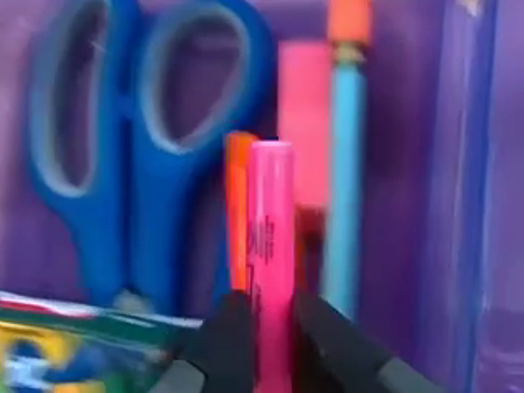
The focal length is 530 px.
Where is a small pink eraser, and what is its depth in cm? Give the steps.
Pixel: (305, 55)
Edge pixels: (280, 136), (331, 137)
Span in the image = sqrt((331 - 280)**2 + (137 - 136)**2) = 51 px
Real span ~ 1.3 cm
Distance from the camera = focal length * real span / span in the image = 530 * 1.3 / 51 = 13.5 cm
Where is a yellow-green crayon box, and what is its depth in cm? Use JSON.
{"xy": [32, 360], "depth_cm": 14.2}
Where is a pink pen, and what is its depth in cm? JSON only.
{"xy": [272, 240], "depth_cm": 9.9}
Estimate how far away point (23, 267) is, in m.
0.17
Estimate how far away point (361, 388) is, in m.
0.07
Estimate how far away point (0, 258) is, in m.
0.17
